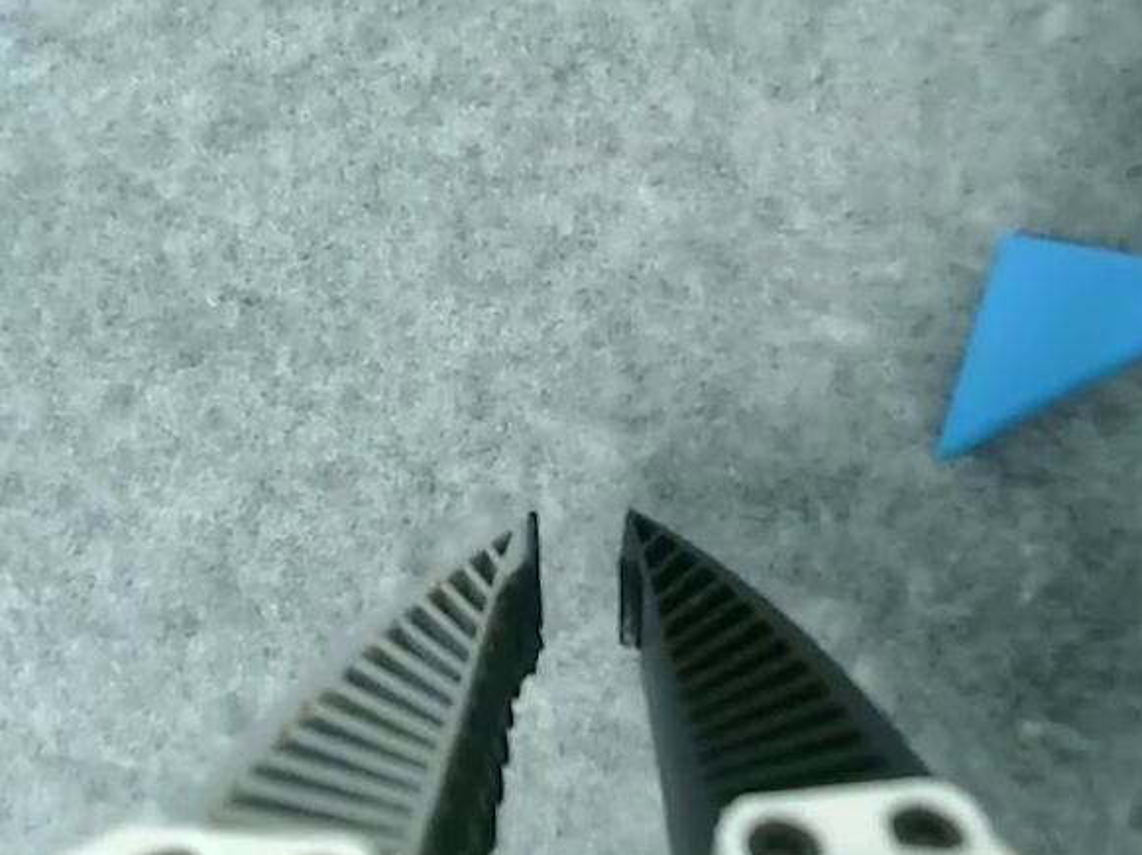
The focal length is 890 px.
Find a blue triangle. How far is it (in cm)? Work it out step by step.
Position in the image: (1070, 331)
Endpoints: (1030, 236), (1103, 376)
Size in pixels = √((1103 - 1030)² + (376 - 236)²) = 158 px
True size ≈ 2.1 cm
Distance from the camera = focal length × true size / size in pixels = 890 × 2.1 / 158 = 11.8 cm
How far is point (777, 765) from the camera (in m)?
0.081
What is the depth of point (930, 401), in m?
0.127
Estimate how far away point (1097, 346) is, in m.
0.120
